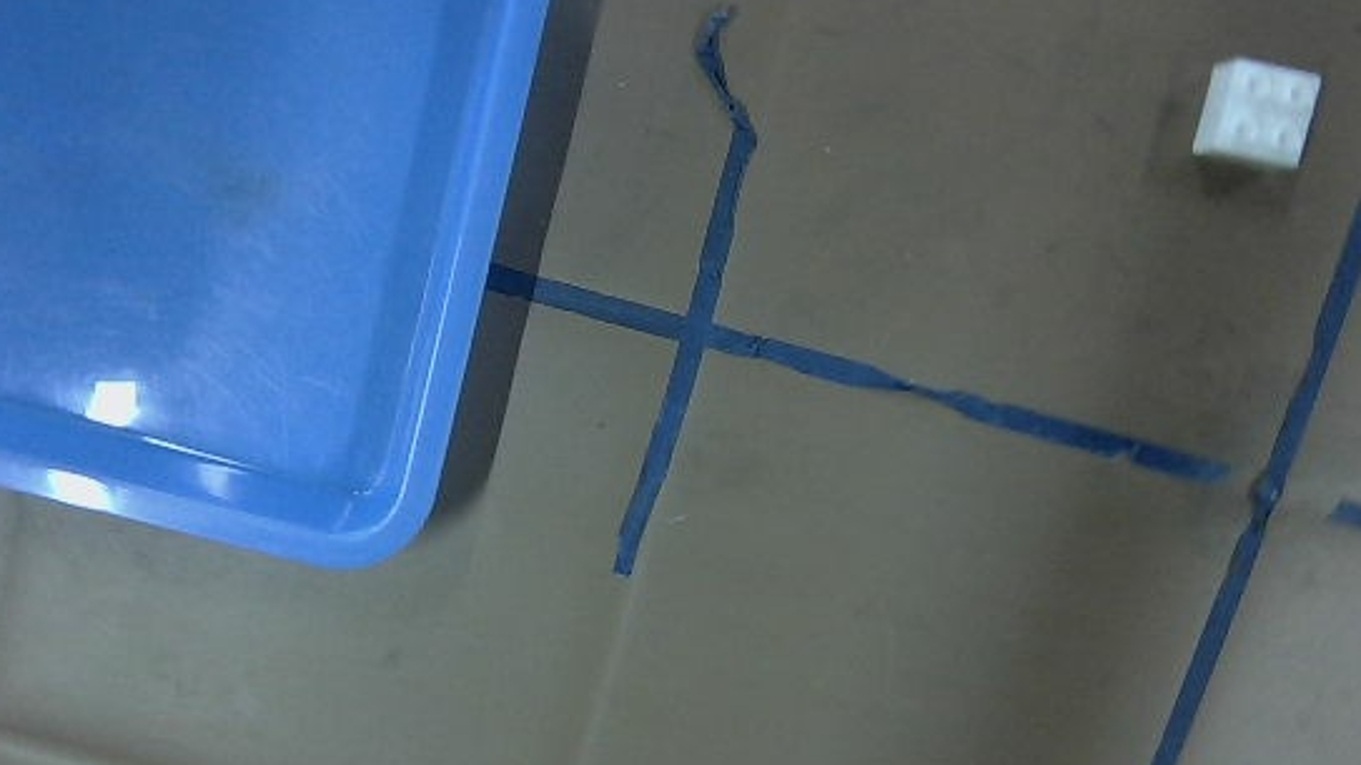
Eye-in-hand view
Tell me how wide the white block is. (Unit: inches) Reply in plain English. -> Maybe 1.4 in.
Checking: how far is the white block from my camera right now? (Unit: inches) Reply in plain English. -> Around 16.5 in.
